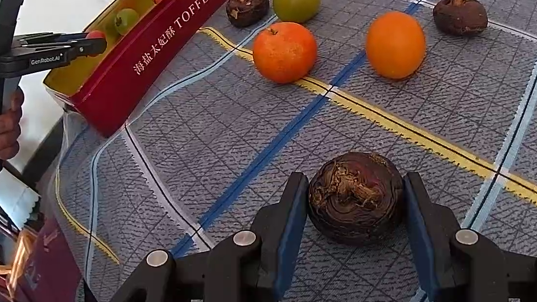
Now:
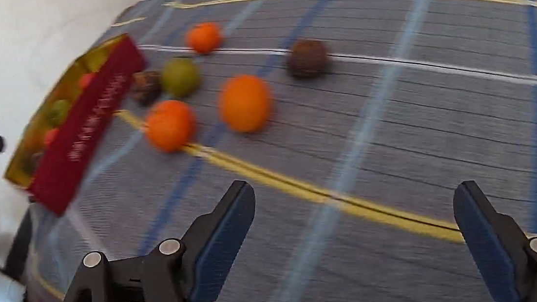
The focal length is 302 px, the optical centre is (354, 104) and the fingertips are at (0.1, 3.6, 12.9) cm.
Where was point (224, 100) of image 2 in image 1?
[368, 36]
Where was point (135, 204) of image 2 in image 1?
[221, 138]
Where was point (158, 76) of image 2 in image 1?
out of view
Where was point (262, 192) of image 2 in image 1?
[411, 152]
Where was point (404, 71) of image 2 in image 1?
out of view
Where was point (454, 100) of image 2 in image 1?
out of view
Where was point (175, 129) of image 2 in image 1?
[296, 55]
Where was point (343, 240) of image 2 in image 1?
[510, 225]
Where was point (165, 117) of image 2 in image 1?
[283, 40]
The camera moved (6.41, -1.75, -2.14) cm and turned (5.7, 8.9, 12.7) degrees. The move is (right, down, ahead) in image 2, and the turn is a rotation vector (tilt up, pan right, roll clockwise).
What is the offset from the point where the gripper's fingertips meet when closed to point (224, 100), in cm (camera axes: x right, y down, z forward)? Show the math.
In image 1: (368, 36)
Lens distortion: too large to triangulate
Estimated depth: about 18.3 cm
Right of the camera: about -8.4 cm
Down from the camera: about -0.3 cm
Offset = (right, down, depth) - fingertips = (-8.4, -0.3, 18.3) - (0.1, 3.6, 12.9) = (-8.5, -3.9, 5.4) cm
Between the fingers? no
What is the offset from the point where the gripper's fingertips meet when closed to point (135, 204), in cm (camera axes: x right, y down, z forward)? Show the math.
In image 1: (221, 138)
Lens distortion: too large to triangulate
Estimated depth: about 17.1 cm
Right of the camera: about -16.2 cm
Down from the camera: about 7.4 cm
Offset = (right, down, depth) - fingertips = (-16.2, 7.4, 17.1) - (0.1, 3.6, 12.9) = (-16.3, 3.8, 4.2) cm
Between the fingers? no
